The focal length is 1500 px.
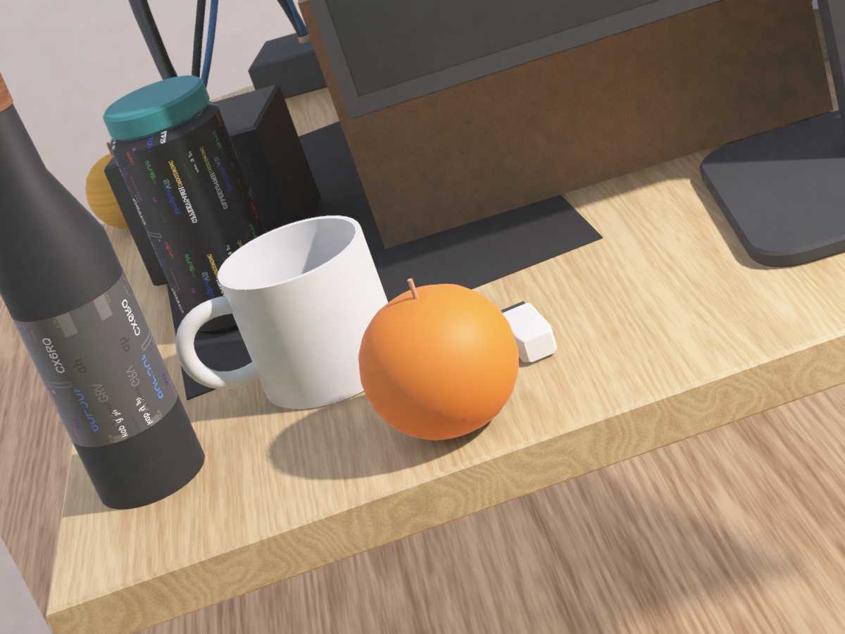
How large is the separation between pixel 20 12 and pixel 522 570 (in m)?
1.964

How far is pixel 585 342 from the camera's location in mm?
790

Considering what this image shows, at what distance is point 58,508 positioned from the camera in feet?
7.431

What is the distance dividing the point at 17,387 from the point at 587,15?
82.82 inches

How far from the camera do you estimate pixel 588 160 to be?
963mm

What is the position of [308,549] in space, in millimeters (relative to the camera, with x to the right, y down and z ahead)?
(-55, 112, 727)

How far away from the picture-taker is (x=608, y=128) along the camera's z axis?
3.131 ft

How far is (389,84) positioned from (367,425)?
0.187 m

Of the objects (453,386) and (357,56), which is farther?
(357,56)

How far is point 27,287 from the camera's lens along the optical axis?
727mm

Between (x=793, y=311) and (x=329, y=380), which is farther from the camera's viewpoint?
(x=329, y=380)

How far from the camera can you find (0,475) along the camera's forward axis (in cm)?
242.7

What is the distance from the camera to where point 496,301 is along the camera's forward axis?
86.6 cm

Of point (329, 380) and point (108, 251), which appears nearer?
point (108, 251)

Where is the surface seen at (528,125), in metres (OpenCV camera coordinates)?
(0.067, -0.121, 0.951)

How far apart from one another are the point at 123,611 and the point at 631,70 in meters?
0.456

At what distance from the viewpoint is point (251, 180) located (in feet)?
3.296
